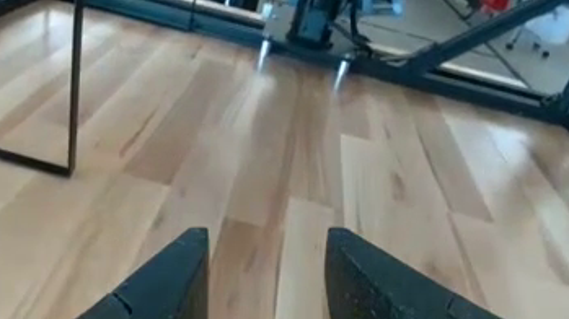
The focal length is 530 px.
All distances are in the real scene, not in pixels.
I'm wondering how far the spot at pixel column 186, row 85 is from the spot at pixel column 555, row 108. Roughly 513 mm.
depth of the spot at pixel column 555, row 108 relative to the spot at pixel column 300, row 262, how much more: Roughly 408 mm.
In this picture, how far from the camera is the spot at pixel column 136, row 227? Roughly 337 mm.
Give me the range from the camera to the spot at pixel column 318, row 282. Roughly 338 mm.
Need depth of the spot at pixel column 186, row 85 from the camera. Roughly 553 mm.
